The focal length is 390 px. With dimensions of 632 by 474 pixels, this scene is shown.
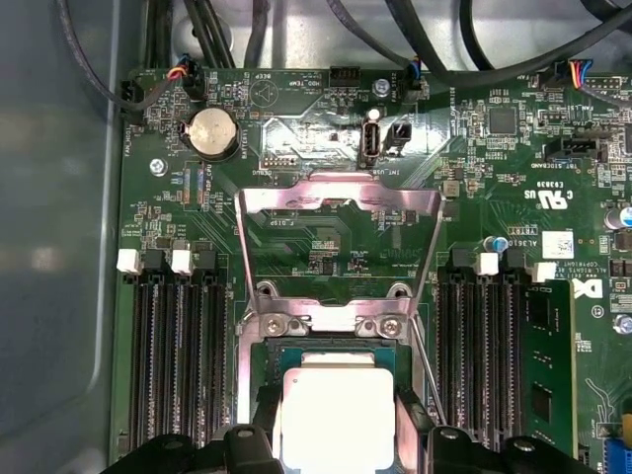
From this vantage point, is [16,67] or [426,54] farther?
[426,54]

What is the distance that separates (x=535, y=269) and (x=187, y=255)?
0.13m

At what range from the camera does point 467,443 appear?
10.2cm

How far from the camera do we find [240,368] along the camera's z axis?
0.16 m

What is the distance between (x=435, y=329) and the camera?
0.521 feet

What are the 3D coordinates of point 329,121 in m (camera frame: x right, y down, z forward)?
(0.007, -0.051, 0.167)

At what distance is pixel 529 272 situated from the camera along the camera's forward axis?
0.15 m

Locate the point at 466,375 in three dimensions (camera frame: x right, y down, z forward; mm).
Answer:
(61, 54, 156)

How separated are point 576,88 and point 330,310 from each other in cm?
13.0

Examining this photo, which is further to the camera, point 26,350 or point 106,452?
point 106,452

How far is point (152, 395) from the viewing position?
15.8 centimetres

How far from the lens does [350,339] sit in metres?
0.16

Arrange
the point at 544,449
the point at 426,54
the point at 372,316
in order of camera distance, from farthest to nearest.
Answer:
the point at 372,316
the point at 426,54
the point at 544,449

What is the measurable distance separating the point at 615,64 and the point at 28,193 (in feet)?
0.80

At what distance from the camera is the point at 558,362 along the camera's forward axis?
13.3 cm

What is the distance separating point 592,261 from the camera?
0.532ft

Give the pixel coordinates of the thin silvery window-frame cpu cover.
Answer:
(342, 193)

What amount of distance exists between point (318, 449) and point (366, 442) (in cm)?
1.8
